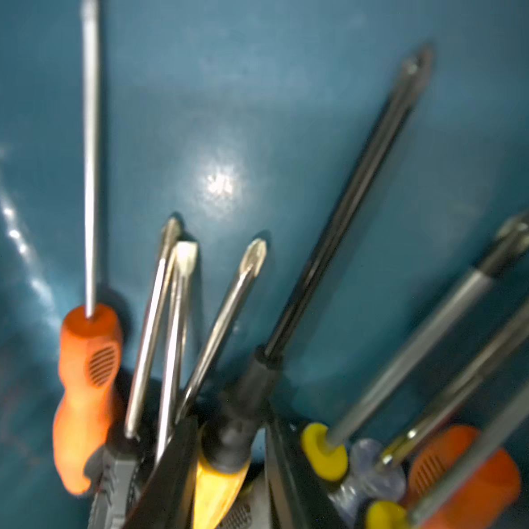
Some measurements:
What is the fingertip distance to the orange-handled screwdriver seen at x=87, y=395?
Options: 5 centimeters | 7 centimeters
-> 5 centimeters
